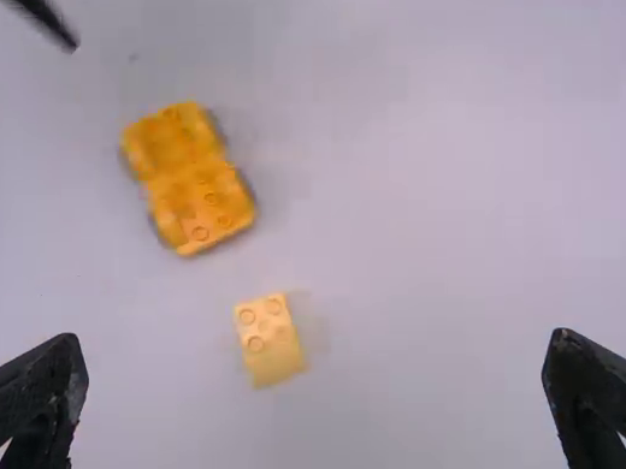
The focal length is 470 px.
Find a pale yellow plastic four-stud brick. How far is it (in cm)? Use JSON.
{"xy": [272, 355], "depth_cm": 27.2}
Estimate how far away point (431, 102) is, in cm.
34.3
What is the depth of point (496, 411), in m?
0.280
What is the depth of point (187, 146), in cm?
29.7
